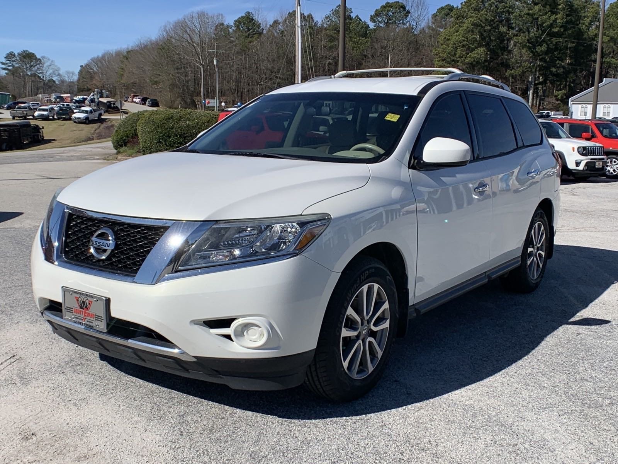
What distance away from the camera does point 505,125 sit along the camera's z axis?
5.34 meters

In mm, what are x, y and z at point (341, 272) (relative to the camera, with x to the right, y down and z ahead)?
(171, 214, 3238)

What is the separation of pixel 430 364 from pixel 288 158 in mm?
1662

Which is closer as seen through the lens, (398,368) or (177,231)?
(177,231)

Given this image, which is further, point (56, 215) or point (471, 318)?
point (471, 318)

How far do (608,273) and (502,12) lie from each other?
7374 cm

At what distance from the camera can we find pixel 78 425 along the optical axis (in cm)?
321

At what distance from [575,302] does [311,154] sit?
3208 mm

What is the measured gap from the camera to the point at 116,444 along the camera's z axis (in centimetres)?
303

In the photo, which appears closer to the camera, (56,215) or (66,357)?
(56,215)

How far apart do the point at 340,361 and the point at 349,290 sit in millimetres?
389

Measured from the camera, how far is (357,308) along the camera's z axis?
3455mm

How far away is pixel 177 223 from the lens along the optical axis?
118 inches

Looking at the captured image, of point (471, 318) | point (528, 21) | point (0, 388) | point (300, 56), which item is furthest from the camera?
point (528, 21)

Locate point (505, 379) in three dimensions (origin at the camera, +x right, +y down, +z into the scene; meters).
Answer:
(1.26, 0.94, 3.94)

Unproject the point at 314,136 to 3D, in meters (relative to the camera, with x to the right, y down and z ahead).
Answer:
(0.04, -0.67, 4.35)

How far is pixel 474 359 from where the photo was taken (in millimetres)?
4270

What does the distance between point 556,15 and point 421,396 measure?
77903 mm

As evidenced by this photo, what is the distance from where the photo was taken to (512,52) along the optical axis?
2985 inches

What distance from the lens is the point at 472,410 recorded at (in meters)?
3.48

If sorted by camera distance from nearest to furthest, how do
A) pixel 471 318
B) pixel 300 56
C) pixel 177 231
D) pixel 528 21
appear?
pixel 177 231 < pixel 471 318 < pixel 300 56 < pixel 528 21

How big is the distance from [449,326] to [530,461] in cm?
202

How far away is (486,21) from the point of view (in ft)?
234
